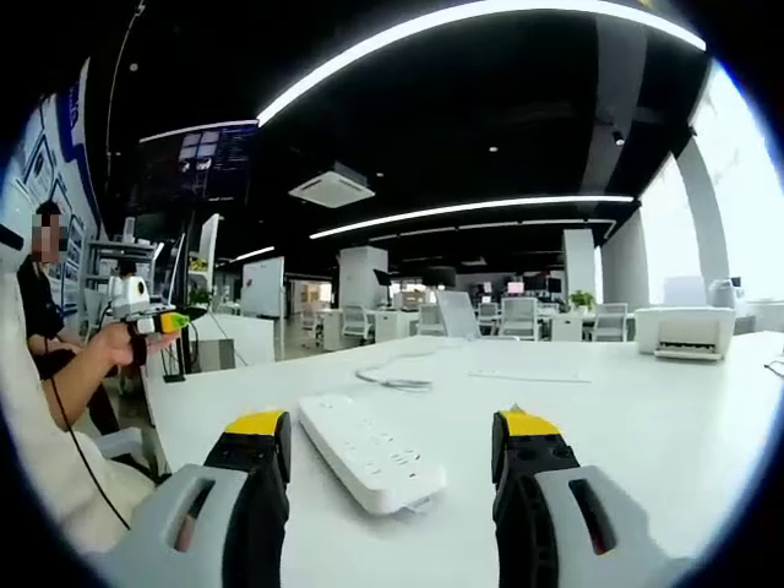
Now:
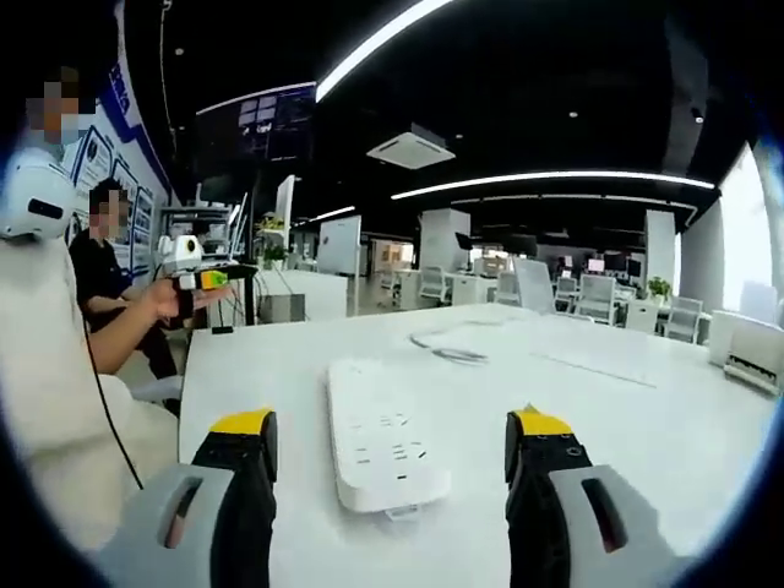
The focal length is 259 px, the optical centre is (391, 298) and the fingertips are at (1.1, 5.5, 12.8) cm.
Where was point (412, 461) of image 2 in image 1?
[413, 463]
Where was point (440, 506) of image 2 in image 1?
[443, 498]
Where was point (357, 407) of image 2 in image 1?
[343, 433]
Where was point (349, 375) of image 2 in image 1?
[322, 410]
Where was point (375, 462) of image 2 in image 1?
[384, 469]
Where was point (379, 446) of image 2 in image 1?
[380, 458]
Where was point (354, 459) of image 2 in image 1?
[367, 471]
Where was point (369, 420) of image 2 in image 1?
[360, 442]
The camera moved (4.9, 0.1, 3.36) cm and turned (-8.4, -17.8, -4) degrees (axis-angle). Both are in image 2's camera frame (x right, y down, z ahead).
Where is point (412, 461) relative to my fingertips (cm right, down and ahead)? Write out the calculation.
Same point in image 1: (413, 463)
Lens distortion: large, but it has little effect on this depth
Without the rotation = (413, 463) rotated by (8.4, 17.8, 4) degrees = (483, 427)
Disparity in x = 483 - 412 = 71 px
Pixels from centre = 483 - 391 = 92 px
Depth = (focal length * move right - pixels from centre * move ahead) / disparity = (259 * 4.9 - 92 * 3.36) / 71 = (1269.1 - 309.12) / 71 = 959.98 / 71 = 13.5 cm
Right of the camera: about 1.3 cm
Down from the camera: about 9.9 cm
From the fingertips = (right, down, depth) - fingertips = (1.3, 9.9, 13.5) - (1.1, 5.5, 12.8) = (0.2, 4.4, 0.7) cm
Would closing now pinch that exact spot? no
